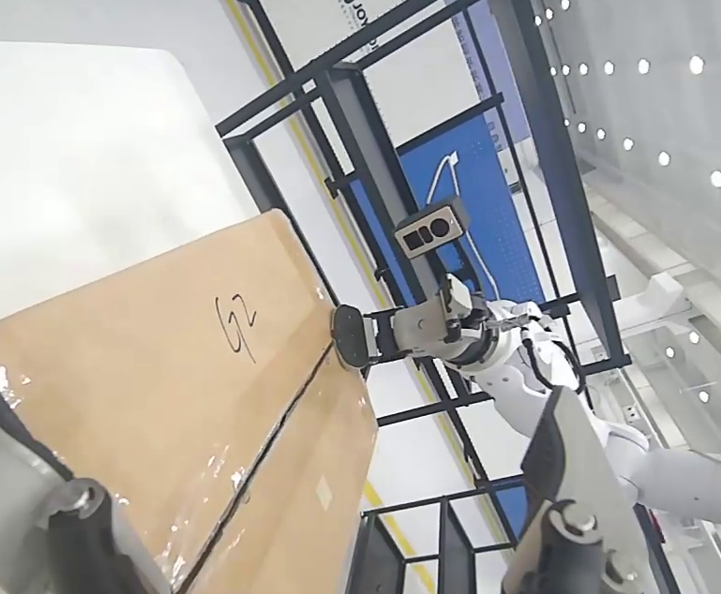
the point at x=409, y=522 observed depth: 2.31m
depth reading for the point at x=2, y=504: 0.07m
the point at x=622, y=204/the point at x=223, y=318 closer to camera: the point at x=223, y=318
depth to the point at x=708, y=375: 4.81m
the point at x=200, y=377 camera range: 0.22m
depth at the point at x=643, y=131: 5.52m
